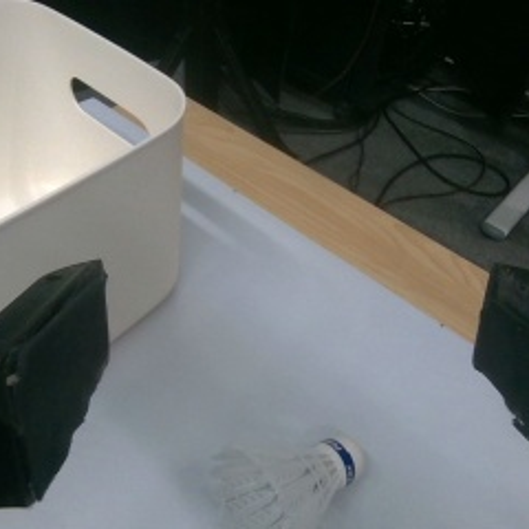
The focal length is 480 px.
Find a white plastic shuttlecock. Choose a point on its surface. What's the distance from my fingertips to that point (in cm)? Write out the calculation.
Where the fingertips would meet: pixel (281, 291), depth ≈ 11.2 cm
White plastic shuttlecock: pixel (320, 472), depth ≈ 23.7 cm
Ahead = object depth - fingertip depth = 23.7 - 11.2 = 12.5 cm
Right of the fingertips ≈ 2.9 cm
Down from the fingertips ≈ 9.7 cm
Distance = sqrt(ahead^2 + right^2 + down^2) = sqrt(12.5^2 + 2.9^2 + 9.7^2) = 16.1 cm
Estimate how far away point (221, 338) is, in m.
0.324
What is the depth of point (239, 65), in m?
1.435
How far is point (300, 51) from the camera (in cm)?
143.6
